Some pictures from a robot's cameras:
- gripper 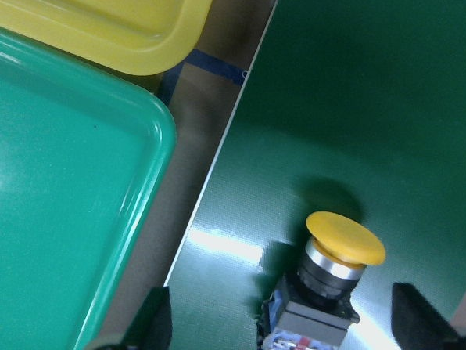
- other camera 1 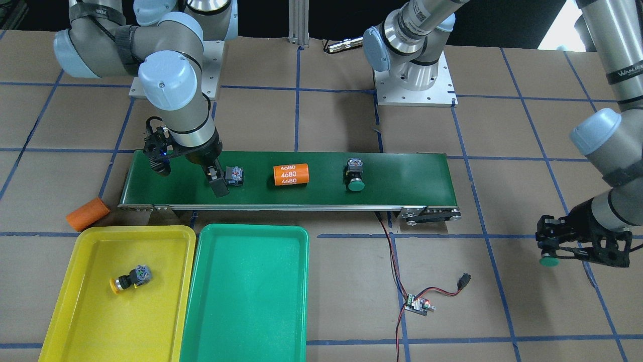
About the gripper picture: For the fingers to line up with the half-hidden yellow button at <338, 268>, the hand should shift 2.6 cm to the right.
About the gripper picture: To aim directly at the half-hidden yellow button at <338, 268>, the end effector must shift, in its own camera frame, up.
